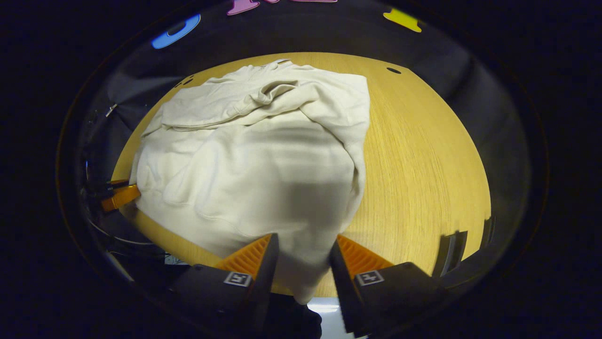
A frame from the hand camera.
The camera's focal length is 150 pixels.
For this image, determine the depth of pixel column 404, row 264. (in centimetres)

It's roughly 6.1 cm from the lens.

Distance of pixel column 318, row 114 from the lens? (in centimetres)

20.1 cm or so.

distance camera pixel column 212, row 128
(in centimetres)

Estimated at 20.9 cm.

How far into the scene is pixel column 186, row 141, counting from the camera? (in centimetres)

Roughly 20.1 cm from the viewpoint.

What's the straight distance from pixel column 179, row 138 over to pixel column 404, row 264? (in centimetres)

approx 35.3 cm

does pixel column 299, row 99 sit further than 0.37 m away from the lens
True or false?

False.

